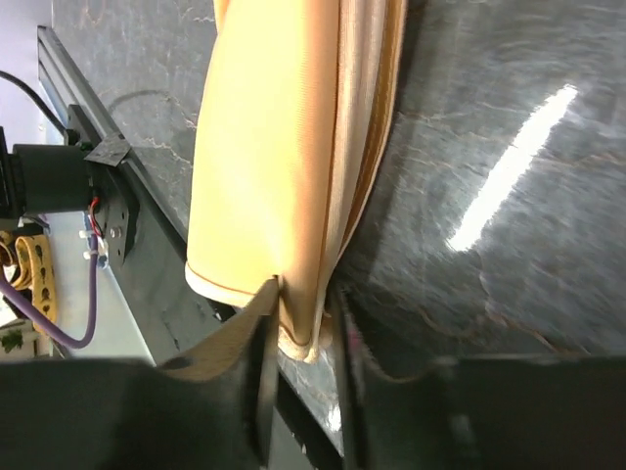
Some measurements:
distance from camera to the point at column 252, row 303? Measure in cm. Format: JSON
=> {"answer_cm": 11.8}
What distance separates the point at column 477, row 272 from the camera? Measure in cm. Format: JSON
=> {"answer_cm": 11.1}
The point at column 393, row 198 and the point at column 163, row 246: which is further from the camera? Format: JSON
=> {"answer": "point at column 163, row 246"}
If I drew a straight line from the point at column 536, row 136 to the point at column 477, row 272, how long would it be? Measure in cm. Format: JSON
=> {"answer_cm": 4.0}
How much more distant from the viewpoint is the point at column 103, row 157 than the point at column 536, row 136? Measure in cm. Format: JSON
=> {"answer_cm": 24.2}
